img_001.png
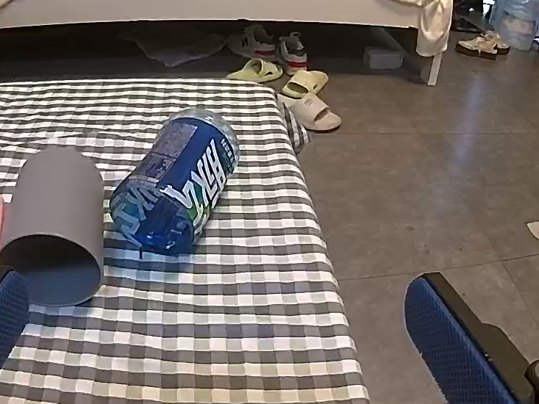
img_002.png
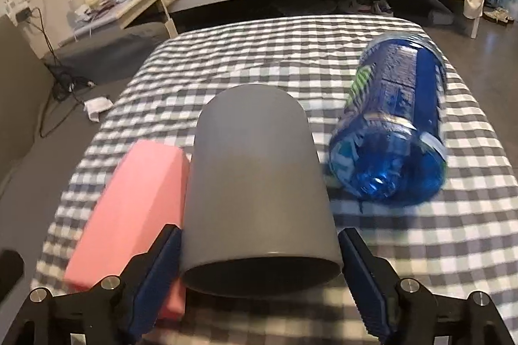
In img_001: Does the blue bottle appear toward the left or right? Left.
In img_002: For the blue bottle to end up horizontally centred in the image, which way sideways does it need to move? Left.
